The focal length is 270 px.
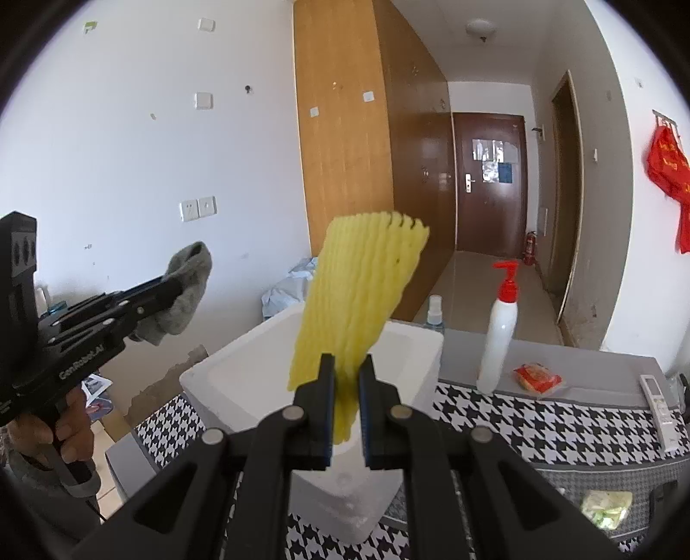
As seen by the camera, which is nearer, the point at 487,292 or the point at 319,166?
the point at 319,166

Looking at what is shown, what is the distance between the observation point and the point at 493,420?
0.290 meters

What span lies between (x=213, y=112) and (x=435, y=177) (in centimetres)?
187.6

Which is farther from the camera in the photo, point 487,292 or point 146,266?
point 487,292

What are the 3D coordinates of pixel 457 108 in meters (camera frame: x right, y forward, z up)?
(1.522, 2.717, 2.516)

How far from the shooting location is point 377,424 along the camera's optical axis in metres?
0.073

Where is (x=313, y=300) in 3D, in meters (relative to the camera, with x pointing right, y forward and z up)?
(-0.018, 0.149, -0.004)

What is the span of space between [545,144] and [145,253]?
3.609 meters

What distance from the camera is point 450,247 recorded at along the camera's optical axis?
3.125m

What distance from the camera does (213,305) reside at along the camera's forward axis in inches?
44.74

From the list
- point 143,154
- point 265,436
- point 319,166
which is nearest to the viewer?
point 265,436

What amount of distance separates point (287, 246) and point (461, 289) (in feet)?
5.710

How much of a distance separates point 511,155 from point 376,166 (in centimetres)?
269.6

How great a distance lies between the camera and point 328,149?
135.9cm

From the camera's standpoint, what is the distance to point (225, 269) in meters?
1.170

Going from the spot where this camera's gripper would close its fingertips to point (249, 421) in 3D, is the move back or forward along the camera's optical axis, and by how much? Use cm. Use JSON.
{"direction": "forward", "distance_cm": 2.0}

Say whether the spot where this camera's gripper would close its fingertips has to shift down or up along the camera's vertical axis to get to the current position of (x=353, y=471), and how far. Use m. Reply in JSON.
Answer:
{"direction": "down", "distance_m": 0.057}

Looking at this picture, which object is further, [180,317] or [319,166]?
[319,166]

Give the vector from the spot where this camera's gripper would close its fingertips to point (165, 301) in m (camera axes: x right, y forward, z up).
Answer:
(-0.124, 0.021, 0.031)

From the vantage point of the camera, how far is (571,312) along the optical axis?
139.0cm

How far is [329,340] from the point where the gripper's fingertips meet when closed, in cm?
1.6

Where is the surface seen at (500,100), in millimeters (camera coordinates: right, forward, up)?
(2067, 2347, 2573)

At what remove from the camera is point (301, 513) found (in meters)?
0.183

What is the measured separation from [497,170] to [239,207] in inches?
128.45

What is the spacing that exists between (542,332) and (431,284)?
1.148 m

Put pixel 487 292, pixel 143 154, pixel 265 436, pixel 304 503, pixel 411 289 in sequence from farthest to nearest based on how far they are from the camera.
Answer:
pixel 487 292 > pixel 411 289 > pixel 143 154 > pixel 304 503 > pixel 265 436

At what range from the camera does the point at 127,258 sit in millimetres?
742
